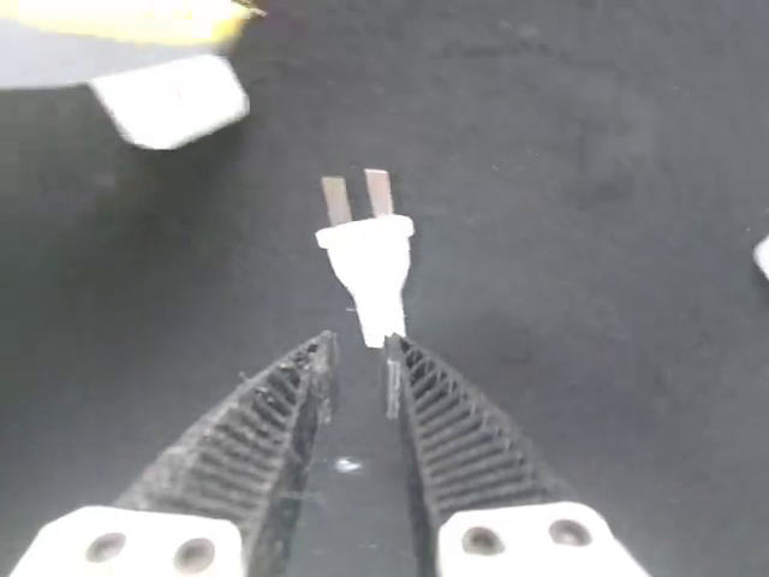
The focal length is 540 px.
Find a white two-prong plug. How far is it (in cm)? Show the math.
Position in the image: (369, 251)
Opposite edges: (334, 271), (412, 233)
Apparent size = √((412 - 334)² + (271 - 233)²) = 87 px
Physical size ≈ 2.6 cm
Distance = focal length × physical size / apparent size = 540 × 2.6 / 87 = 16.1 cm
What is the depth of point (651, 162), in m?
0.169
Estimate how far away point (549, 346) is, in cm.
17.6
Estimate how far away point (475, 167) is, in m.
0.165
